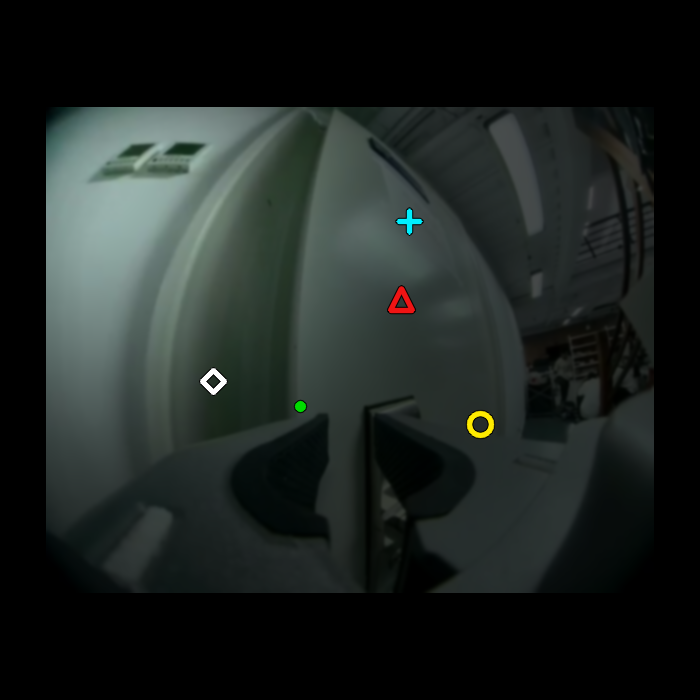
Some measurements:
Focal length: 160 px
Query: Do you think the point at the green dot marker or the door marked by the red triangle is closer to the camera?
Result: The point at the green dot marker.
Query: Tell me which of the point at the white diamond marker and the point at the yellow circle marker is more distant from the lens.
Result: The point at the yellow circle marker.
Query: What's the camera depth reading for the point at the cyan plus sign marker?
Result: 9.5 inches.
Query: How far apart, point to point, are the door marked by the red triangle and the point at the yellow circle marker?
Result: 18.3 inches.
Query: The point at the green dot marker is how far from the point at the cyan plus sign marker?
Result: 13.2 inches.
